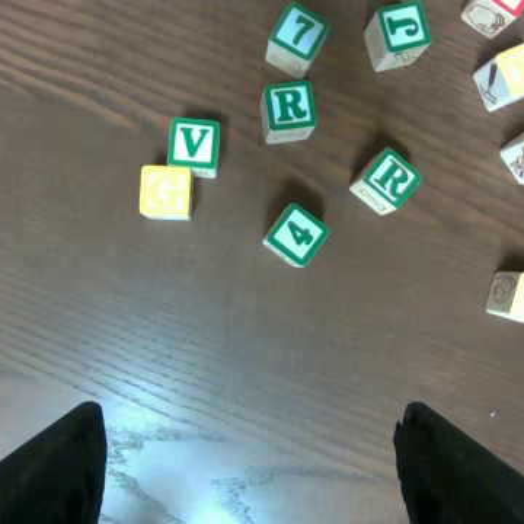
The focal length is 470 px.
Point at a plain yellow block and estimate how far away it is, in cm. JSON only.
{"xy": [165, 181], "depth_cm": 29.1}
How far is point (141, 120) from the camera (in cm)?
32.1
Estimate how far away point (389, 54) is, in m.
0.30
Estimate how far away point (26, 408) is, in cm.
31.5
